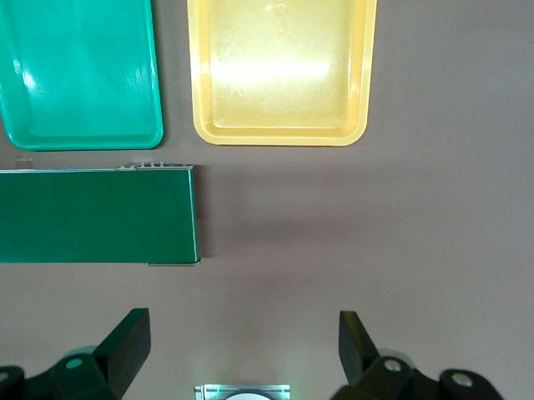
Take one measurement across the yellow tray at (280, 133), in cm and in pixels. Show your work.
Real size ≈ 26.5 cm
Opposite edges: (191, 73), (370, 73)
Size in the image = 370 − 191 = 179 px
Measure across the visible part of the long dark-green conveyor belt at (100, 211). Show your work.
Real size ≈ 15.0 cm
Opposite edges: (100, 169), (100, 262)
Size in the image = 262 − 169 = 93 px
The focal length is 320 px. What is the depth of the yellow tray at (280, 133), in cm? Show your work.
Distance from the camera = focal length × real size ÷ size in the image = 320 × 26.5 ÷ 179 = 47.4 cm
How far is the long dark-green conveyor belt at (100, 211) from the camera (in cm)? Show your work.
Distance from the camera = focal length × real size ÷ size in the image = 320 × 15.0 ÷ 93 = 51.6 cm
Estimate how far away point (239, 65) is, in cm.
49.5
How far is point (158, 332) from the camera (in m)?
0.63
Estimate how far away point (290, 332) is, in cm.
62.3
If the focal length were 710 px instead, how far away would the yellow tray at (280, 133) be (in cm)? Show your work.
Distance from the camera = focal length × real size ÷ size in the image = 710 × 26.5 ÷ 179 = 105.1 cm
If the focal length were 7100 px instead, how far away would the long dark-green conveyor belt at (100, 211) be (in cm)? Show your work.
Distance from the camera = focal length × real size ÷ size in the image = 7100 × 15.0 ÷ 93 = 1145.2 cm
